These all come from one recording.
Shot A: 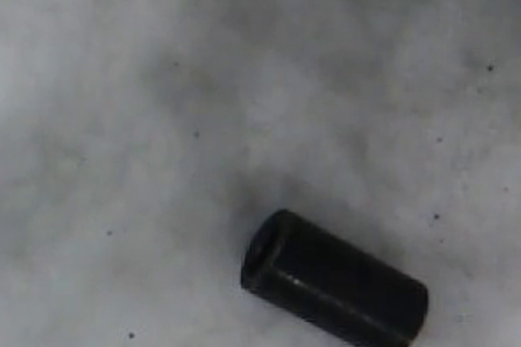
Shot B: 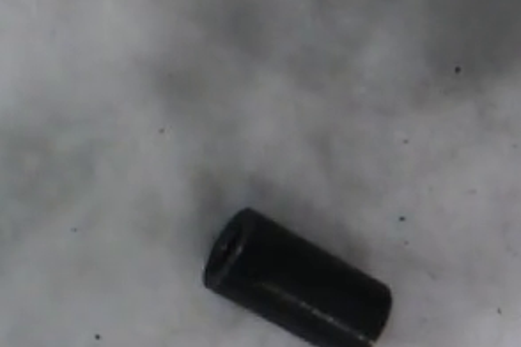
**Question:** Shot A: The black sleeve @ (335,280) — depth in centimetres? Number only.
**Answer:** 16.1

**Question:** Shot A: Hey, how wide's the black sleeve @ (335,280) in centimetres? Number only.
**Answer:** 1.6

